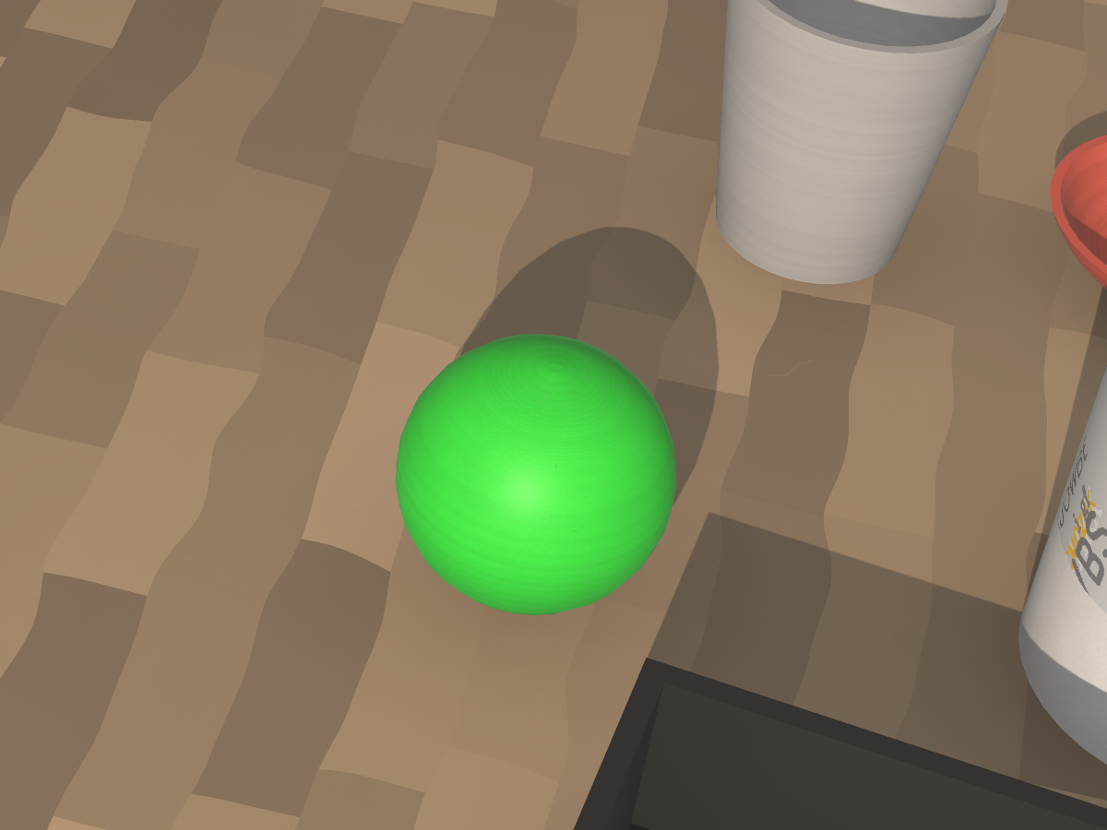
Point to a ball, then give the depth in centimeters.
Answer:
(536,474), 66.7 centimeters

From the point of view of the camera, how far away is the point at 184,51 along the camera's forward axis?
2.847ft

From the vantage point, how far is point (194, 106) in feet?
2.782

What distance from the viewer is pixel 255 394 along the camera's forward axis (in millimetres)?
759

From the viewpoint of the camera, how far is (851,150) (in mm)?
787

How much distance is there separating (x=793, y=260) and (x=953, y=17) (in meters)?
0.080

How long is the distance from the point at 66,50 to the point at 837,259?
23.3 centimetres

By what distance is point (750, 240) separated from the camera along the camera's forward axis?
824 millimetres

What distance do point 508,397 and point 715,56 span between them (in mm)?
261

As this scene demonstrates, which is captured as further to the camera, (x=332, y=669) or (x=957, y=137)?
(x=957, y=137)

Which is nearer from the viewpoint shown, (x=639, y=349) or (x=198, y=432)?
(x=198, y=432)

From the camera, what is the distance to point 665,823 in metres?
0.649

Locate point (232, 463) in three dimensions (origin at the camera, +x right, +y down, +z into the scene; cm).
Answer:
(-8.1, 1.2, 73.8)

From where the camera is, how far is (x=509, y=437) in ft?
2.195

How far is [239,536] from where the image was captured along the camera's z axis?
719 mm

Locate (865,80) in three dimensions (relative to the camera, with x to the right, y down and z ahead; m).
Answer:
(0.081, -0.087, 0.769)

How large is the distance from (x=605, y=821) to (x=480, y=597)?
10.9 centimetres

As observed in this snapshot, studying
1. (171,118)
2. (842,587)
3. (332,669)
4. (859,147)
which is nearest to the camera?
(332,669)
